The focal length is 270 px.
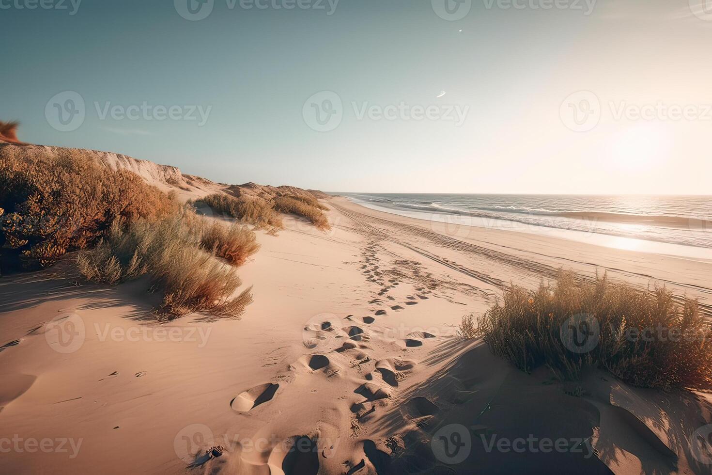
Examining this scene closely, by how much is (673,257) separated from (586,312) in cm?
1294

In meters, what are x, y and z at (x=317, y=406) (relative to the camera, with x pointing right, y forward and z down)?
(-0.32, 2.26, 1.40)

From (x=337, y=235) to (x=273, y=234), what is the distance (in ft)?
12.0

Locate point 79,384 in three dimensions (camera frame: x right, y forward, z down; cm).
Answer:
(-208, 204, 110)

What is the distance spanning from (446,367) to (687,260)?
13.1m

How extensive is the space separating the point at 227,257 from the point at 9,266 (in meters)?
2.63

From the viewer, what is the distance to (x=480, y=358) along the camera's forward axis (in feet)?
8.44

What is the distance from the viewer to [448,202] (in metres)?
58.2

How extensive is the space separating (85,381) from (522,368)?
341cm

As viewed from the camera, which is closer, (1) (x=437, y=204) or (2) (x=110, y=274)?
(2) (x=110, y=274)

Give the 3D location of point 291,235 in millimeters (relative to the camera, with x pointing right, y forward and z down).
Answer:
(-2298, 9633, -77)

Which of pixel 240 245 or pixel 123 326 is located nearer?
pixel 123 326

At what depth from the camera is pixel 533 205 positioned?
155 feet

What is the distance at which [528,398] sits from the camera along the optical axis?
1.91 m

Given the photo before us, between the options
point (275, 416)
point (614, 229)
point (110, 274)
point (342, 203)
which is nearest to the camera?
point (275, 416)

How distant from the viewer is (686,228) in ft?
58.9

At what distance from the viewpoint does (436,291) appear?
19.4 feet

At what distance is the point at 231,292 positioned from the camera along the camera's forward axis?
377 cm

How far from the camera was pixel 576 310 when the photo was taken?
2.26 metres

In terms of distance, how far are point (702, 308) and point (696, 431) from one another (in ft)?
20.1

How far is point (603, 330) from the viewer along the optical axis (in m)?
2.08

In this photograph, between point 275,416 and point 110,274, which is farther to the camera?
point 110,274

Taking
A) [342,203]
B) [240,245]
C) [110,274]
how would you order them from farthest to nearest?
[342,203], [240,245], [110,274]
